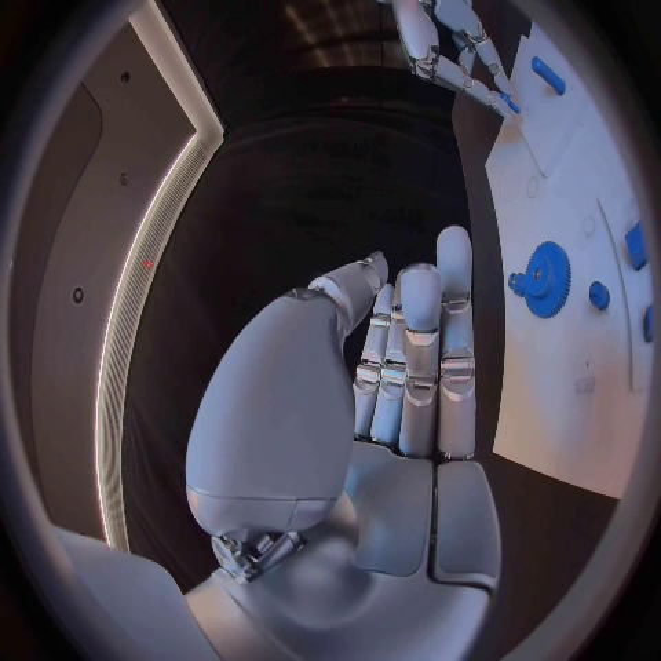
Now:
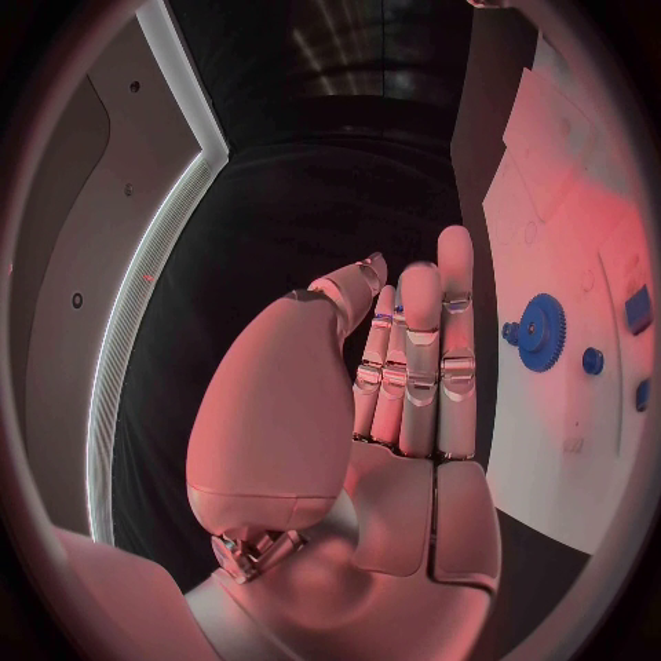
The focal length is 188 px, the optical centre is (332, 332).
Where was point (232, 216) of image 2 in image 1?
[230, 195]
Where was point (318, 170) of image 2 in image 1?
[317, 142]
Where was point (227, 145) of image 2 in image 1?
[222, 124]
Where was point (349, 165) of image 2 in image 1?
[348, 136]
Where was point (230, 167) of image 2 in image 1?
[226, 146]
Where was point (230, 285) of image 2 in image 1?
[232, 262]
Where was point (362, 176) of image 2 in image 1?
[362, 147]
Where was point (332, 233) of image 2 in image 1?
[333, 203]
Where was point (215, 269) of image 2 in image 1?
[216, 247]
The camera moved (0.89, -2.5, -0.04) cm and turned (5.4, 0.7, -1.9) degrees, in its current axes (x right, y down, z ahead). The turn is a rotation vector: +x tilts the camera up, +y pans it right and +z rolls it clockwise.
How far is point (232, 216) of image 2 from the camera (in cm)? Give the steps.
Same point in image 1: (230, 195)
Lens distortion: too large to triangulate
Estimated depth ≈ 88.9 cm
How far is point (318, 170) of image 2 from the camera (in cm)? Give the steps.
Same point in image 1: (317, 142)
Lens distortion: too large to triangulate
Estimated depth ≈ 84.4 cm
